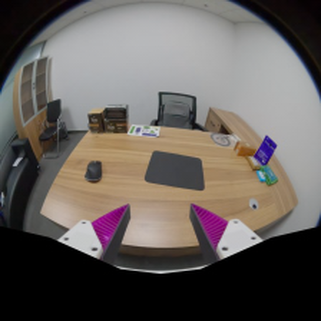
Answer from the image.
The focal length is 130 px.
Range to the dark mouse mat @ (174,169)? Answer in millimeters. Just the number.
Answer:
564
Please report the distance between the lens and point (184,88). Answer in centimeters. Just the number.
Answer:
161.3
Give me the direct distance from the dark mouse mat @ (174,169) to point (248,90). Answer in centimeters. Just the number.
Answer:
157.7
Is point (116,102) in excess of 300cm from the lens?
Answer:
No
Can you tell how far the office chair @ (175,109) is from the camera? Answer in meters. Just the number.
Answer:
1.155
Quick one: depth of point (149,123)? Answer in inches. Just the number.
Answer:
79.3
